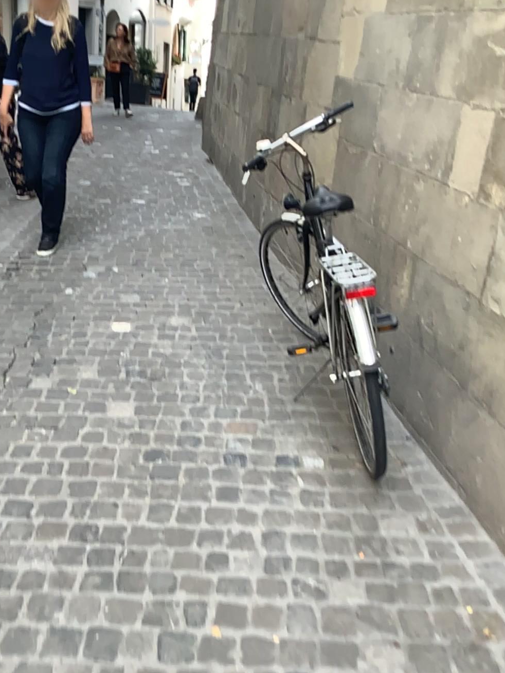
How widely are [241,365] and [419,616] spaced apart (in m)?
1.66

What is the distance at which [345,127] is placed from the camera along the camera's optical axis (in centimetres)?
404

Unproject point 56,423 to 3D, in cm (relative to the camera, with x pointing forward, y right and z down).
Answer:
(309, -74, 33)

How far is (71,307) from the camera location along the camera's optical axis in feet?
13.9

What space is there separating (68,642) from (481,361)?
4.91 feet

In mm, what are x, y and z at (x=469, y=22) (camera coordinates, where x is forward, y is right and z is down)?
(2801, 747, -1083)

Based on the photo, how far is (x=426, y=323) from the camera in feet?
10.2

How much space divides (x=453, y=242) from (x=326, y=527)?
3.56ft

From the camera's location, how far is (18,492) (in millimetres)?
2627

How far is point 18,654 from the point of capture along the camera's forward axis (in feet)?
6.50

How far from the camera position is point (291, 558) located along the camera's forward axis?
94.5 inches

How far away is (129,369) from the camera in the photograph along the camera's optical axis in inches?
141

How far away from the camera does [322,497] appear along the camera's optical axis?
271cm

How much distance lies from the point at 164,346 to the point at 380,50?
65.8 inches

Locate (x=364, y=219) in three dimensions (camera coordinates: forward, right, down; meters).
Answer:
(3.73, 0.51, -0.54)

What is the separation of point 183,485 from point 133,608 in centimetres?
62

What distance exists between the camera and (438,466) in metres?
2.92

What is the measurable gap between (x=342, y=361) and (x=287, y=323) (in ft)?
3.38
